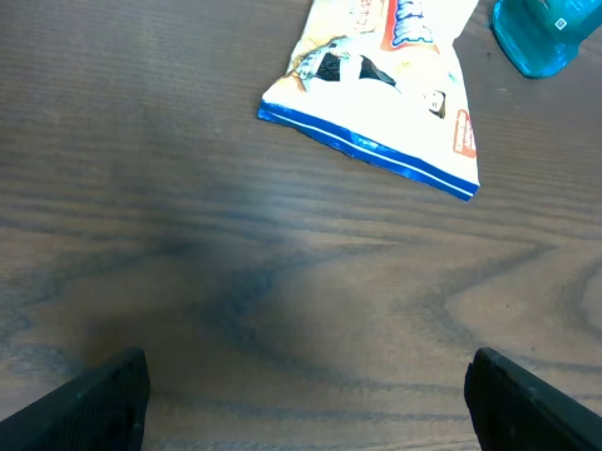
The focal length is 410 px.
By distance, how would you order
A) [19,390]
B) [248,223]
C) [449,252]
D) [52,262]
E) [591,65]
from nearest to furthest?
[19,390] → [52,262] → [248,223] → [449,252] → [591,65]

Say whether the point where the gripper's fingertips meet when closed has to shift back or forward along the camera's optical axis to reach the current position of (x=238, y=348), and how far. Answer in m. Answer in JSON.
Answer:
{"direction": "forward", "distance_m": 0.087}

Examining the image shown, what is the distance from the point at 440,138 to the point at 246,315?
5.79 inches

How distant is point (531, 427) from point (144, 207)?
0.579ft

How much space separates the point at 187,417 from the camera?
167 millimetres

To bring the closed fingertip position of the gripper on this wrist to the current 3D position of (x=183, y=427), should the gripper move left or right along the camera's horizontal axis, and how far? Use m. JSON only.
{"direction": "left", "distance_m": 0.048}

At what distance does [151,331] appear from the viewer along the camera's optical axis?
0.176 m

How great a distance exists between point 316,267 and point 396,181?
78mm

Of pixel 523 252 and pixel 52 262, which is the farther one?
pixel 523 252

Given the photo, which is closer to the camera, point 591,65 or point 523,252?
point 523,252

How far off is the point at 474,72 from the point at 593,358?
0.691 ft

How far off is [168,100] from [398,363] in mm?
183

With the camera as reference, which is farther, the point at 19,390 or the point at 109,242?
the point at 109,242

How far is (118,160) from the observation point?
201mm

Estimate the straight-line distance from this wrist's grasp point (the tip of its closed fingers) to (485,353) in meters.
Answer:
0.041

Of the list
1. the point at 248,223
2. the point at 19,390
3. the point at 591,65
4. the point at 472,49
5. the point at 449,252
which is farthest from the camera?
the point at 591,65

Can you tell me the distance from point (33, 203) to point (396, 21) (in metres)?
0.223

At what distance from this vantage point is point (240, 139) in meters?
0.225

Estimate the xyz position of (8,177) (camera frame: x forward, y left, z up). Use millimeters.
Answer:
(184, 133, 22)

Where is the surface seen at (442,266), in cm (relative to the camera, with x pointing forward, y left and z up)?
(22.9, -8.0, -2.3)

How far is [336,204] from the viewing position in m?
0.226

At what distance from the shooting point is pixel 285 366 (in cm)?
18.5

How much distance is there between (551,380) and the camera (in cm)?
21.9

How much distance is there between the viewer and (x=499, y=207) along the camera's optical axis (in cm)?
25.9

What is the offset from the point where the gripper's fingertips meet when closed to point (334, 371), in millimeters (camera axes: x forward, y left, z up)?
(95, -16, -34)

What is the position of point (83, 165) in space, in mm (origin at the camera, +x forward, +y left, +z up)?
(195, 104, 29)

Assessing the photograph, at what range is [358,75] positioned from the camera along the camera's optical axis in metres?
0.223
